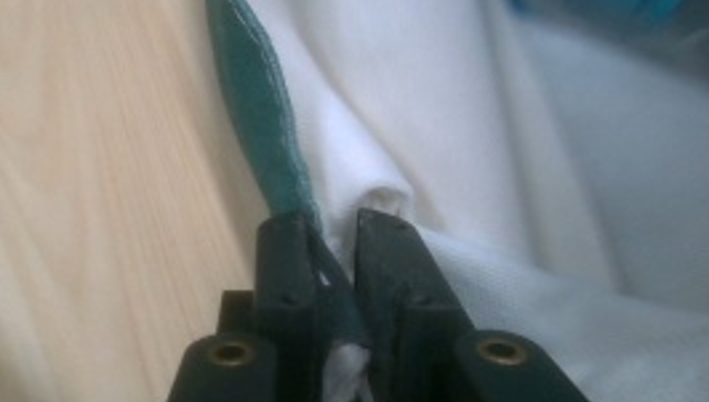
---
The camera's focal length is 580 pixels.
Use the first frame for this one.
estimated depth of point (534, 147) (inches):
6.3
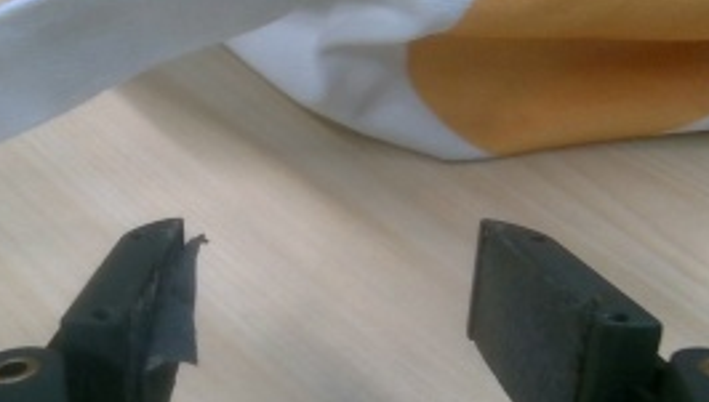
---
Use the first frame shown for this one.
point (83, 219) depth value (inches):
5.8
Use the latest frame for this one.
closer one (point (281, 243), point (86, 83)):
point (86, 83)
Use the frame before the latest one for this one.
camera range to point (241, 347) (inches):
2.7
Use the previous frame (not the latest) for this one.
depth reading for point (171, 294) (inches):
5.6
